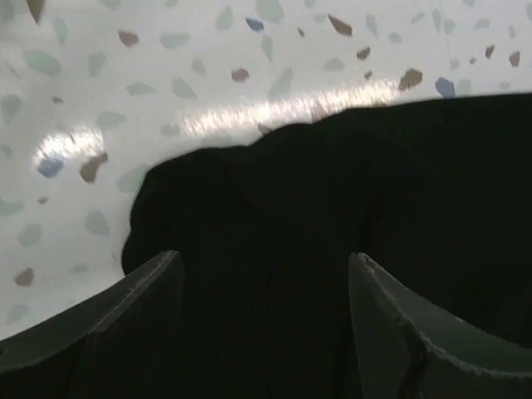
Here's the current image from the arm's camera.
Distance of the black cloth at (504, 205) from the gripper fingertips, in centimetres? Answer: 21.9 centimetres.
